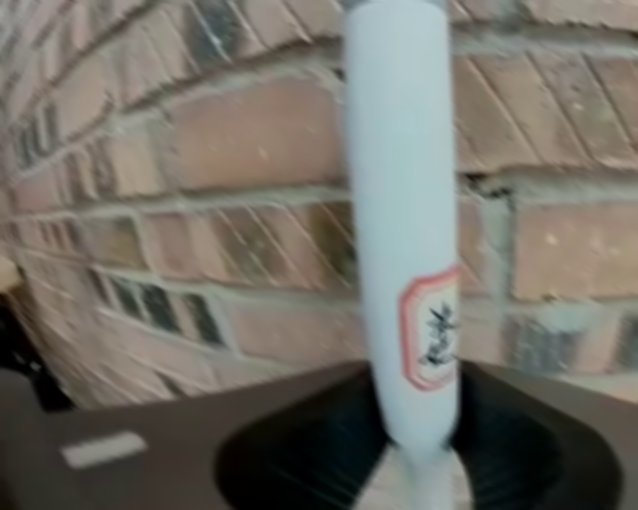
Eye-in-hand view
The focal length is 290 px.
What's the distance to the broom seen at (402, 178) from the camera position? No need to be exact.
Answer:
0.06 m
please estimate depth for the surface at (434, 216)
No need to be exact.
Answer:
0.06 m
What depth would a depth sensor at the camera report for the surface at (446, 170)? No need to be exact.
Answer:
0.06 m
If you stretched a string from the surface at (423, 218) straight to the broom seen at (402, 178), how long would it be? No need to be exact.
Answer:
0.01 m
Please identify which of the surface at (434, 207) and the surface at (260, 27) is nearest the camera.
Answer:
The surface at (434, 207)
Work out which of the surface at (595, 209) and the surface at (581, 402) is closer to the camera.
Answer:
The surface at (581, 402)
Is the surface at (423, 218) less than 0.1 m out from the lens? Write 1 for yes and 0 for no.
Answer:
1
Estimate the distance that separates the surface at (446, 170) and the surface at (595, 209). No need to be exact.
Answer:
0.09 m
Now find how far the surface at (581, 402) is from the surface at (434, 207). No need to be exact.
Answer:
0.07 m
